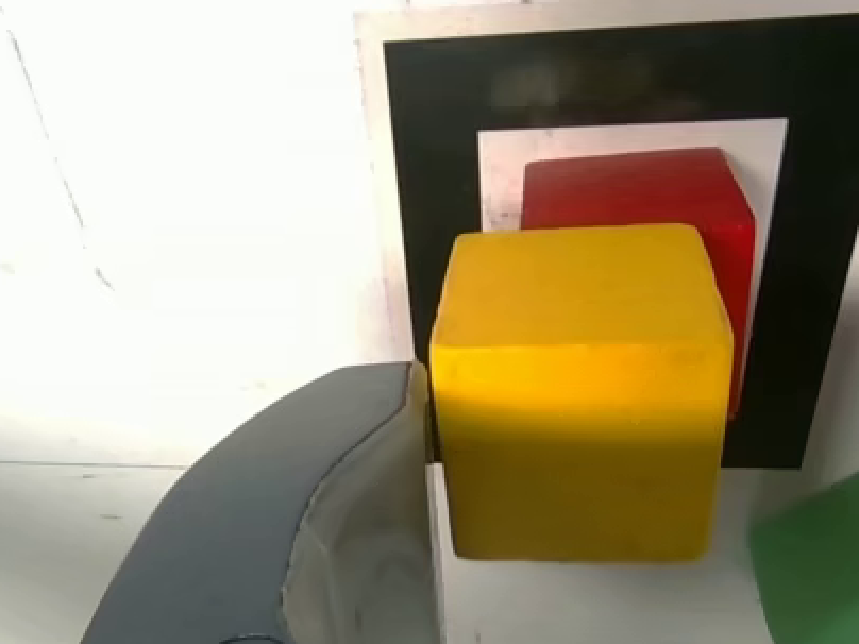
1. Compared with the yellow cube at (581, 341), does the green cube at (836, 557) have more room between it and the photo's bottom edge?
No.
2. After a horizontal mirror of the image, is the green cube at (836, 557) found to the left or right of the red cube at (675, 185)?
Left.
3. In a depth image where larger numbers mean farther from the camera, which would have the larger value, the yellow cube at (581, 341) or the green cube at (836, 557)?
The green cube.
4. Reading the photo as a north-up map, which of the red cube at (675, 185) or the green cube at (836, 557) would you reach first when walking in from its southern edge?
The green cube.
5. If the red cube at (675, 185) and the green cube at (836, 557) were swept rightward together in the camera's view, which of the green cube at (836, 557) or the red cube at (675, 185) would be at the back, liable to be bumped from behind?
The red cube.
